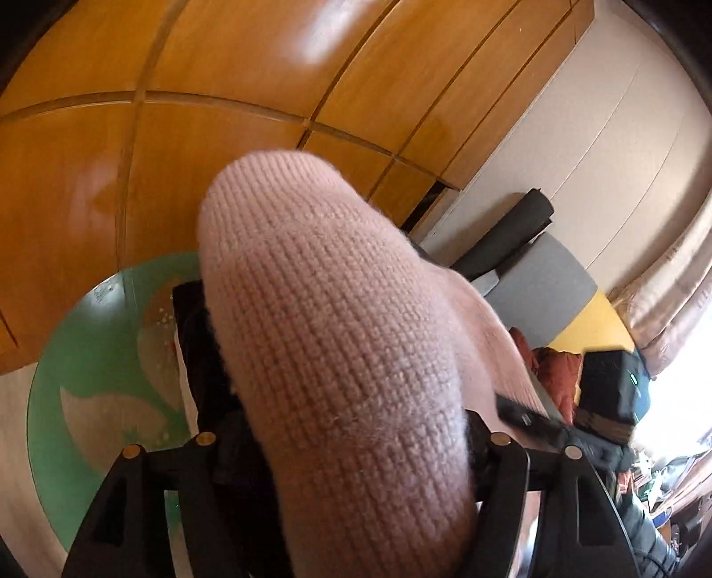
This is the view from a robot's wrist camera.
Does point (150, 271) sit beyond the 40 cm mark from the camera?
No.
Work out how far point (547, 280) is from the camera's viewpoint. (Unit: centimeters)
Around 99.1 cm.
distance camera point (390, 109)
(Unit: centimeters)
Close to 58.2 cm.
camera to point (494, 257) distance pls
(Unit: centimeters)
Roughly 117.0 cm from the viewpoint.
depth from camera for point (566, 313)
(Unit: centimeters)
About 94.4 cm.
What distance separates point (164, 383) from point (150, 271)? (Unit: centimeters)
Roughly 15.4 cm.
